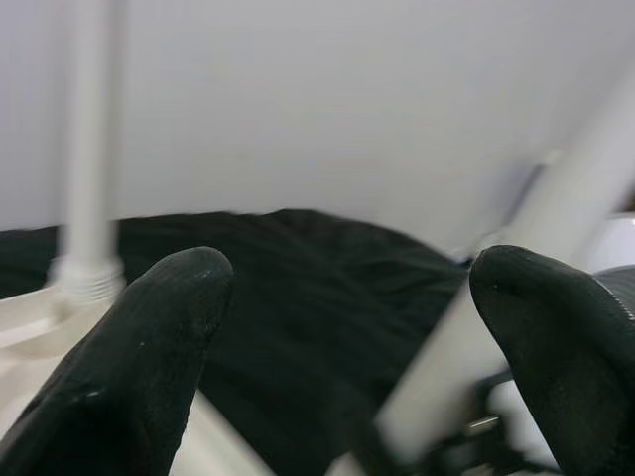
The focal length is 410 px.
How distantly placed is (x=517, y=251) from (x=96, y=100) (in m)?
0.28

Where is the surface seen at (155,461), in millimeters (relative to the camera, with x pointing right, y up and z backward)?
(-26, -36, -63)

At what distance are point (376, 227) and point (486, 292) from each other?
2.531ft

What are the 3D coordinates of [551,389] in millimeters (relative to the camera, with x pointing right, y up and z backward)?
(42, -28, -74)

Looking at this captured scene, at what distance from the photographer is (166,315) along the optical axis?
0.07 metres

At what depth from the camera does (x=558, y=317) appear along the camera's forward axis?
0.07 meters

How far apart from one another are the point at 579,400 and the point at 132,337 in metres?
0.07

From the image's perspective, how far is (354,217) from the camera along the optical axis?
0.86 metres

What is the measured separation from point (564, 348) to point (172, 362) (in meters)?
0.07

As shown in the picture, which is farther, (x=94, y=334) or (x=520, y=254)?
(x=520, y=254)

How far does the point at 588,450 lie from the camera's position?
0.216 ft

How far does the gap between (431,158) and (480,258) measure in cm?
85.4

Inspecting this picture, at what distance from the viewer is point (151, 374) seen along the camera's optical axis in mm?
61

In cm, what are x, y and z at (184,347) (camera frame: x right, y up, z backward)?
(-2.4, -1.9, -7.0)

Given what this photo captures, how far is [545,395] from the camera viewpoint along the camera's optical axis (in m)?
0.07

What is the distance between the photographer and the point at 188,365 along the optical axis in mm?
72

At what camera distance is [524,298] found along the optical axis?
8.0cm

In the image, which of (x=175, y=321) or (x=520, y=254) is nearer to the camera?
(x=175, y=321)

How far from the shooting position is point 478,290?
98 mm

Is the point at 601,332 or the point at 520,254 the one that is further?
the point at 520,254
